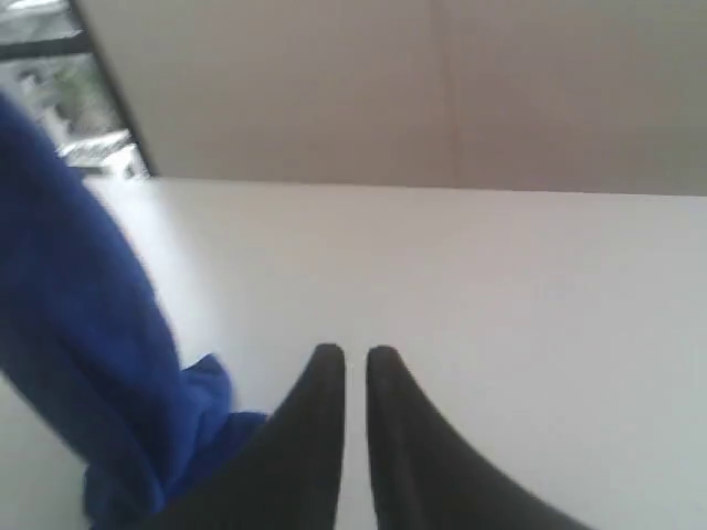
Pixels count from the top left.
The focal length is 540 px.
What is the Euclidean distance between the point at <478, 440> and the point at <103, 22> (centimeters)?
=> Around 86.8 centimeters.
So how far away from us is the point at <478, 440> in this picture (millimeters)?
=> Around 376 millimeters.
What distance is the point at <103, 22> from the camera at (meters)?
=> Around 0.895 meters.
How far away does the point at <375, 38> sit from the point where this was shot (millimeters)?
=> Around 739 millimeters.
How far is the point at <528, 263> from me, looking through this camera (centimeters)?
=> Around 54.7 centimeters.
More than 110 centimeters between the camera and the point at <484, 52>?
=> No.
